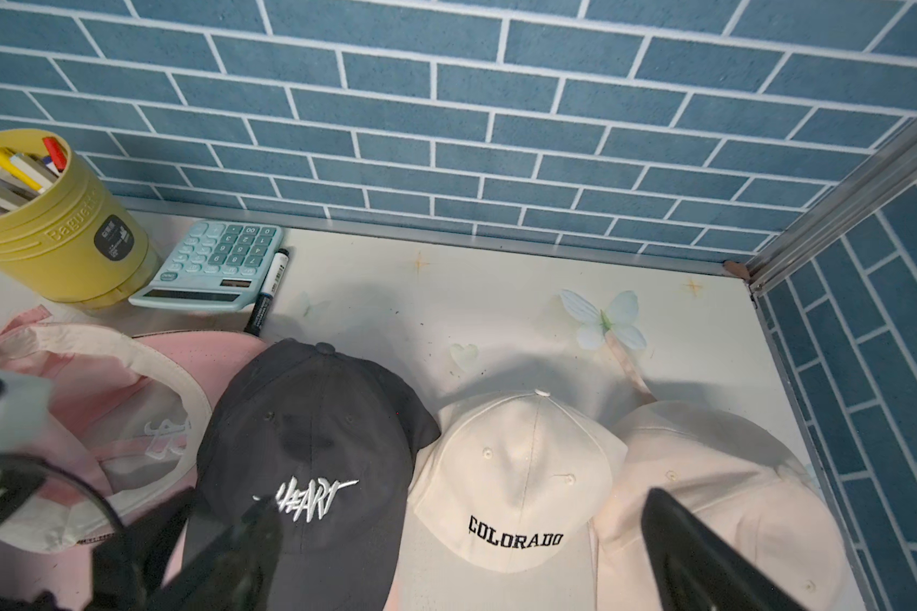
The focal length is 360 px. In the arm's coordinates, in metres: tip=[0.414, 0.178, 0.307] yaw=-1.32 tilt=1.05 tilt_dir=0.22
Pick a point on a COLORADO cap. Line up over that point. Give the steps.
COLORADO cap: pixel (518, 467)
Spot straight below the gripper: (434, 543)
Error right in the picture ≈ 0.066 m
Error up in the picture ≈ 0.048 m
Picture right, in the arm's axes = (cos(yaw), sin(yaw)) = (cos(-1.32), sin(-1.32)) = (0.248, -0.969)
Picture up, in the arm's axes = (-sin(yaw), cos(yaw)) = (0.969, 0.248)
Move = error right · picture right + error up · picture up = 0.066 · (0.248, -0.969) + 0.048 · (0.969, 0.248) = (0.063, -0.052) m
Goal = tip + move = (0.414, 0.178) + (0.063, -0.052) = (0.477, 0.126) m
Distance to move = √(0.063² + (-0.052)²) = 0.082 m
Lined up before moving (within 0.02 m)? 0.082 ≥ 0.02, so no
